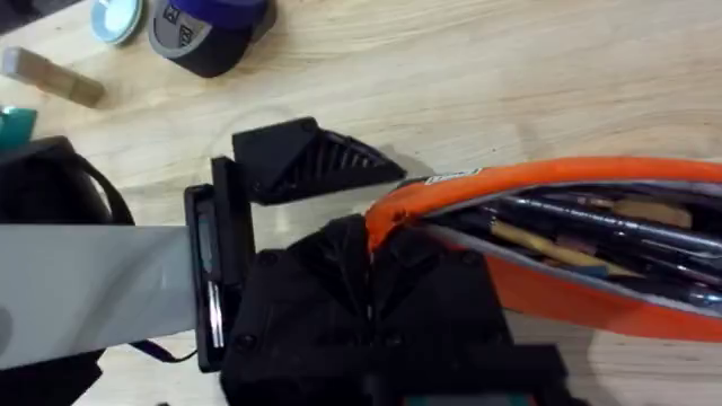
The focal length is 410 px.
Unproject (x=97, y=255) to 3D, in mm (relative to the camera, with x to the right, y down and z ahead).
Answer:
(-119, 26, 182)

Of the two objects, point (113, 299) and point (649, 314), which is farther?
point (649, 314)

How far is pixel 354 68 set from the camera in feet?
1.228

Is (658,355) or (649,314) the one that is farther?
(658,355)

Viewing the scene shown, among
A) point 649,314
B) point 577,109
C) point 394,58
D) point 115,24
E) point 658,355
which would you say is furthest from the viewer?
point 115,24

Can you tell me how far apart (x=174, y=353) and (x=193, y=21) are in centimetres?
35.0

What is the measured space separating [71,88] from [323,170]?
411mm

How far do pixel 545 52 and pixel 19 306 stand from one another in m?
0.343

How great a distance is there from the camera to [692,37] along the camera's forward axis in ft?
0.905

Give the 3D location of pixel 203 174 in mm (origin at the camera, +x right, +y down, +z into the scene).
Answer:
(-168, -24, 426)

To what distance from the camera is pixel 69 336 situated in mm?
168

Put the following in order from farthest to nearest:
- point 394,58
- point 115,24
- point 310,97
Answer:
1. point 115,24
2. point 310,97
3. point 394,58

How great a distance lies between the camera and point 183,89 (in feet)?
1.498

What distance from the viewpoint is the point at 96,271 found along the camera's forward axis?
18.0 centimetres

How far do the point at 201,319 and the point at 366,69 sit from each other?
25.1 centimetres

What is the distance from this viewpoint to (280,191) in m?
0.240

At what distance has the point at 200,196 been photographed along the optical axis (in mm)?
234

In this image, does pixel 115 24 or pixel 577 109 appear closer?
pixel 577 109

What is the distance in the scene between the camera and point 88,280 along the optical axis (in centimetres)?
17.7

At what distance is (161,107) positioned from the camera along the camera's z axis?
0.466 m

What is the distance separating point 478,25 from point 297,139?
19.4 cm

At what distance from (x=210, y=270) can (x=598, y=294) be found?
210mm

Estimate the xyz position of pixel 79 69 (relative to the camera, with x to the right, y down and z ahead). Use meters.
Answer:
(-0.374, -0.167, 0.538)
